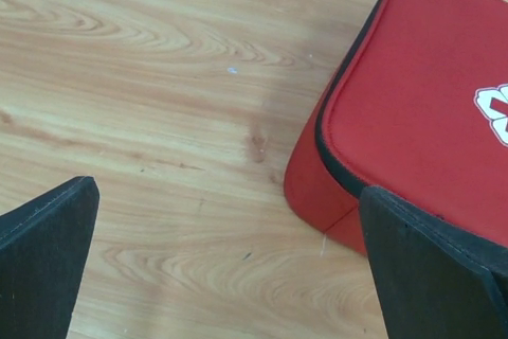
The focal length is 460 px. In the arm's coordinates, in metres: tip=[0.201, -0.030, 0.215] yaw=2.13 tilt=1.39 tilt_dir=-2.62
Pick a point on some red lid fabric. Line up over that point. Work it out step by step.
Red lid fabric: pixel (489, 117)
Where the gripper would land: (179, 304)
Gap right in the image ≈ 0.205 m
Gap up in the image ≈ 0.118 m
Image right, in the arm's axes = (cos(yaw), sin(yaw)) = (cos(2.13), sin(2.13)) = (-0.531, 0.848)
Image up, in the arm's axes = (-sin(yaw), cos(yaw)) = (-0.848, -0.531)
Move = gap right × image right + gap up × image up = 0.205 × (-0.531, 0.848) + 0.118 × (-0.848, -0.531) = (-0.209, 0.111) m
Target = tip + move = (0.201, -0.030) + (-0.209, 0.111) = (-0.008, 0.081) m
Distance to move = √((-0.209)² + 0.111²) = 0.237 m
Already lined up (within 0.02 m)? 0.237 ≥ 0.02, so no
